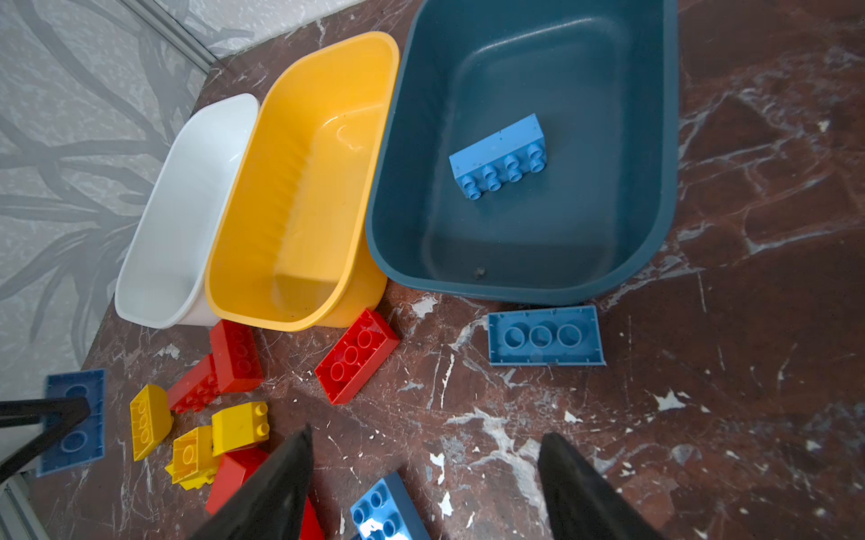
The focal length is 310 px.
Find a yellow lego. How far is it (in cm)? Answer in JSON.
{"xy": [241, 428], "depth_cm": 25.9}
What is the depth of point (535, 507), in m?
0.175
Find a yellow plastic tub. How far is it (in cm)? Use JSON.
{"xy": [293, 276], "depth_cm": 31.0}
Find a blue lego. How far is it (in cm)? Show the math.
Position in the image: (509, 154)
Endpoints: (489, 135), (512, 181)
Apparent span = √((512 − 489)² + (181 − 135)²) = 51 px
True span ≈ 3.5 cm
Distance = focal length × true span / apparent span = 310 × 3.5 / 51 = 21.3 cm
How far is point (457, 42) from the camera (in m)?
0.270
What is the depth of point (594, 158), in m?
0.211
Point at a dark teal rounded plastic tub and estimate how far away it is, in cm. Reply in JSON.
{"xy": [578, 62], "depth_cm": 23.8}
